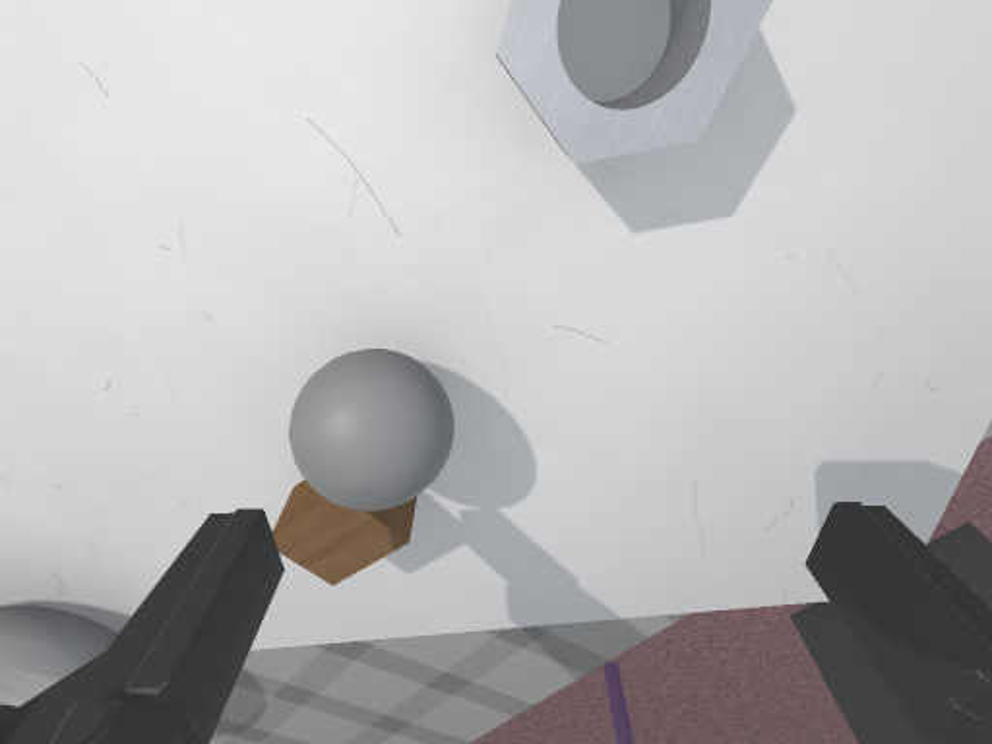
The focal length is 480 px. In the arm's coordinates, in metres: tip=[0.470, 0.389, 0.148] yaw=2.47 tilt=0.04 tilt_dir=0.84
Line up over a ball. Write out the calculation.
Ball: pixel (371, 429)
Spot straight below the gripper: (529, 388)
Error right in the image: about -0.036 m
Error up in the image: about 0.015 m (measured parallel to the ground, though from here the point appears below the landing spot)
Image right, in the arm's axes = (cos(yaw), sin(yaw)) = (cos(2.47), sin(2.47)) = (-0.783, 0.622)
Image up, in the arm's axes = (-sin(yaw), cos(yaw)) = (-0.622, -0.783)
Move = error right * image right + error up * image up = -0.036 * (-0.783, 0.622) + 0.015 * (-0.622, -0.783) = (0.019, -0.034) m
Target = tip + move = (0.470, 0.389) + (0.019, -0.034) = (0.489, 0.355) m
Distance to move = sqrt(0.019^2 + (-0.034)^2) = 0.039 m
Lined up before the move (within 0.02 m)? 0.039 >= 0.02, so no
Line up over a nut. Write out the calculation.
Nut: pixel (671, 84)
Spot straight below the gripper: (529, 388)
Error right in the image: about 0.021 m
Error up in the image: about 0.076 m
Image right, in the arm's axes = (cos(yaw), sin(yaw)) = (cos(2.47), sin(2.47)) = (-0.783, 0.622)
Image up, in the arm's axes = (-sin(yaw), cos(yaw)) = (-0.622, -0.783)
Move = error right * image right + error up * image up = 0.021 * (-0.783, 0.622) + 0.076 * (-0.622, -0.783) = (-0.064, -0.046) m
Target = tip + move = (0.470, 0.389) + (-0.064, -0.046) = (0.406, 0.343) m
Distance to move = sqrt((-0.064)^2 + (-0.046)^2) = 0.079 m
Lined up before the move (within 0.02 m)? 0.079 >= 0.02, so no
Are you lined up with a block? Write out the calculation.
Block: pixel (338, 533)
Spot straight below the gripper: (529, 388)
Error right in the image: about -0.055 m
Error up in the image: about -0.034 m
Image right, in the arm's axes = (cos(yaw), sin(yaw)) = (cos(2.47), sin(2.47)) = (-0.783, 0.622)
Image up, in the arm's axes = (-sin(yaw), cos(yaw)) = (-0.622, -0.783)
Move = error right * image right + error up * image up = -0.055 * (-0.783, 0.622) + (-0.034) * (-0.622, -0.783) = (0.064, -0.008) m
Target = tip + move = (0.470, 0.389) + (0.064, -0.008) = (0.534, 0.381) m
Distance to move = sqrt(0.064^2 + (-0.008)^2) = 0.064 m
Lined up (within 0.02 m)? 0.064 >= 0.02, so no
